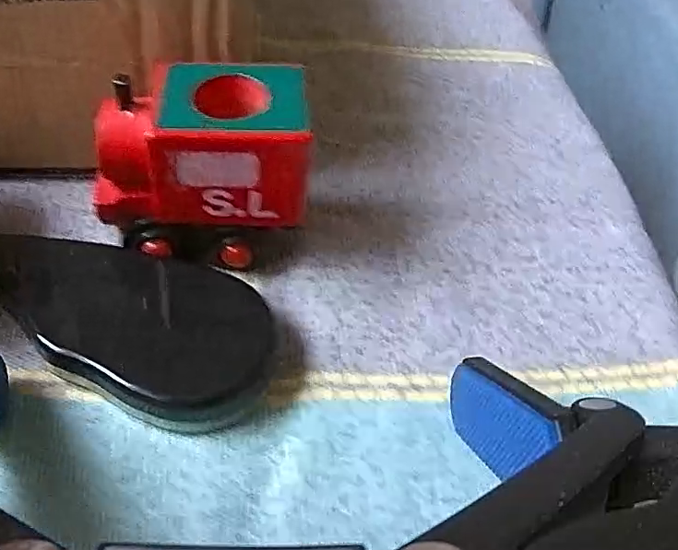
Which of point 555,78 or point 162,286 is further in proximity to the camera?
point 555,78

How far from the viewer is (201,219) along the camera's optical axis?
0.16 m

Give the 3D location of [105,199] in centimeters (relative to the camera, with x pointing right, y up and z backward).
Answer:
(-5.5, 1.8, -15.6)

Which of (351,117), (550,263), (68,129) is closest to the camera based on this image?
(68,129)

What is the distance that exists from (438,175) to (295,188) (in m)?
0.07

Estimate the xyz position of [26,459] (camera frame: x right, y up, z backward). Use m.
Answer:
(-0.065, -0.041, -0.133)

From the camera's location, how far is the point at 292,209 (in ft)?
0.53

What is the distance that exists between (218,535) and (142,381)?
36 millimetres

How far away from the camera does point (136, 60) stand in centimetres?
15.9

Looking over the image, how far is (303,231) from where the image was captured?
189mm

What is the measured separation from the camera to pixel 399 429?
0.501ft

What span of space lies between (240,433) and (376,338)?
0.04 m

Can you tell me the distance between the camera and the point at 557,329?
17.8 cm

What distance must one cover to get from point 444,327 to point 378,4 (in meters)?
0.18

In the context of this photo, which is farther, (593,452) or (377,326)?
(377,326)

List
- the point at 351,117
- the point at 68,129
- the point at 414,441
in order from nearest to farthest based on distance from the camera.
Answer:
1. the point at 414,441
2. the point at 68,129
3. the point at 351,117

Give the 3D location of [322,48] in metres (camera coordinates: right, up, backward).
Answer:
(-0.005, 0.088, -0.257)

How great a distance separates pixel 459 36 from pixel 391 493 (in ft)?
0.67

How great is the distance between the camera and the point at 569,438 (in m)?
0.09

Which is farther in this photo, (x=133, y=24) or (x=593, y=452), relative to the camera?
(x=133, y=24)

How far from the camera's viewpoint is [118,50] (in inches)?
6.17

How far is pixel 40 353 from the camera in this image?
0.14 metres

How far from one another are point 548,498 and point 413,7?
10.27 inches
